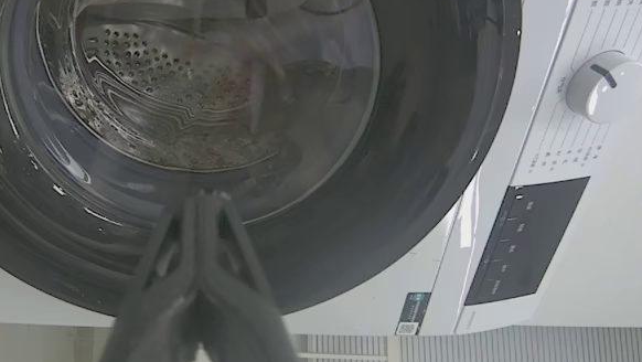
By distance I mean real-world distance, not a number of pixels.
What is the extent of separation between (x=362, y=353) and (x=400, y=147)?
1751 mm

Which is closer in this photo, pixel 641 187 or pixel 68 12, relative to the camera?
pixel 68 12

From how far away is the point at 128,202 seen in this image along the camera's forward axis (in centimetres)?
51.6

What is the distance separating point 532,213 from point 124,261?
0.396 metres

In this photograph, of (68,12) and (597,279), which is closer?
(68,12)

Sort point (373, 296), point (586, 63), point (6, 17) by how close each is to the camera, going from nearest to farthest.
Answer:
point (6, 17)
point (586, 63)
point (373, 296)

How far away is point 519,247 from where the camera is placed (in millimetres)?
598

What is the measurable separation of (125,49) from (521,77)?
33.5cm

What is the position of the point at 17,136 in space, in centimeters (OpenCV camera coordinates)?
(-26.8, -4.0, 44.3)

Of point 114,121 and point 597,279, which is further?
point 597,279

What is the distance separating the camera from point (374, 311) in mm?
614

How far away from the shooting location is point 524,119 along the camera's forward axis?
50.4 cm

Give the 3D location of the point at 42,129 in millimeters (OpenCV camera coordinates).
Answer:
(-254, -47, 464)

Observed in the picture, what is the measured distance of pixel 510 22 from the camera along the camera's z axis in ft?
1.346

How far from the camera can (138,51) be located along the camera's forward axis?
0.469m

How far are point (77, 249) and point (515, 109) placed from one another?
1.340 feet

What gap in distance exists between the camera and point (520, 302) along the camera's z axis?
25.77 inches

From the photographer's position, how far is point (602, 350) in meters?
2.050

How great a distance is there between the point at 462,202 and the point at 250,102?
8.60 inches

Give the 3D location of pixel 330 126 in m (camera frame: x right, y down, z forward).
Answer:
(0.007, -0.048, 0.491)

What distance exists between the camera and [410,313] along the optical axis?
0.624m

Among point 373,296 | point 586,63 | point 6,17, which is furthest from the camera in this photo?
point 373,296

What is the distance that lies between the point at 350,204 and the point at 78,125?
26.7 centimetres
